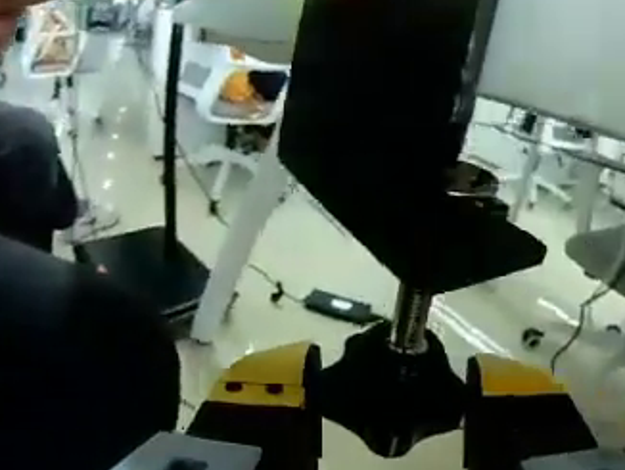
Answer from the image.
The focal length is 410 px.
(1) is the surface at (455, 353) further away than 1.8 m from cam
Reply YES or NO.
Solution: NO
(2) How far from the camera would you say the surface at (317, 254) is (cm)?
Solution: 146.7 cm
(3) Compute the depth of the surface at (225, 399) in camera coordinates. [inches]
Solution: 3.4 in
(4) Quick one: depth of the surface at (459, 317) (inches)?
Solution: 47.8 in
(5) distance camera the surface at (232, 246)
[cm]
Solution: 82.5 cm
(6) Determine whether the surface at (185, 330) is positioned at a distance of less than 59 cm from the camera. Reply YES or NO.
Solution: NO
